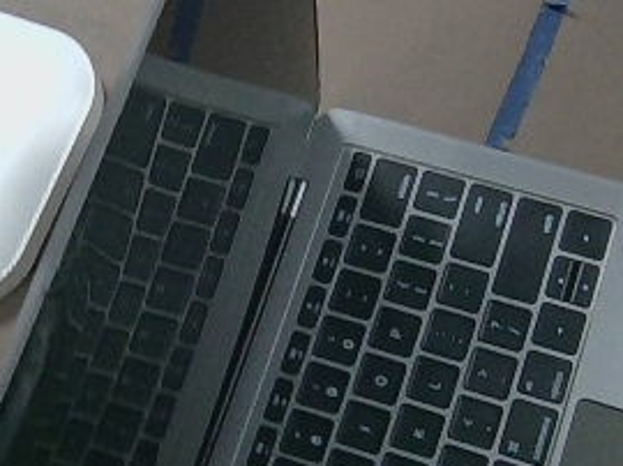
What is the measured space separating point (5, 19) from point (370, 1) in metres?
0.148

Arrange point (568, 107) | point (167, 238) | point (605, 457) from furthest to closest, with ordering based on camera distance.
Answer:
point (568, 107) > point (605, 457) > point (167, 238)

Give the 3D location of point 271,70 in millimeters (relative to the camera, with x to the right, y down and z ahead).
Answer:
(-12, -48, 324)

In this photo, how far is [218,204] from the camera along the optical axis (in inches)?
12.23

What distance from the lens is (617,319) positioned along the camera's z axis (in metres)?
0.397

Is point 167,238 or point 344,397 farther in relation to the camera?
point 344,397

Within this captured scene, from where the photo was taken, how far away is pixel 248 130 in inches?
12.53

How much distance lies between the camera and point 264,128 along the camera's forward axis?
0.338 metres

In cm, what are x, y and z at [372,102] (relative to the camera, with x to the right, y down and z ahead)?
(2.4, -5.1, 43.7)

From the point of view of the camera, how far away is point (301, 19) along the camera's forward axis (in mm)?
342

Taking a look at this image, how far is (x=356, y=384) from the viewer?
0.392 m

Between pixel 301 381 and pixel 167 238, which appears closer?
pixel 167 238

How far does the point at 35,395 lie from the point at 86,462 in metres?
0.053

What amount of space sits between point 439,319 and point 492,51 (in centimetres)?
11.5

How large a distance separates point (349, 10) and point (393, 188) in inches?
3.28

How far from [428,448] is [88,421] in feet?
0.551

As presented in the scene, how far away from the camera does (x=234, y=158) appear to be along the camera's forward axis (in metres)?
0.312

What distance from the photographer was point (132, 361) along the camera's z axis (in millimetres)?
268

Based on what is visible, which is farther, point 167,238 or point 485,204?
point 485,204

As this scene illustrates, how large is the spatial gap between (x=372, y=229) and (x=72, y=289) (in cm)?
21.2

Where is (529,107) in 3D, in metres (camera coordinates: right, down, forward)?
(0.085, -0.049, 0.434)

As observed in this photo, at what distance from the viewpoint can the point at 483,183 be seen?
41.8 cm

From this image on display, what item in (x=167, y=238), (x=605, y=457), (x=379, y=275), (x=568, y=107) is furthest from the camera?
(x=568, y=107)
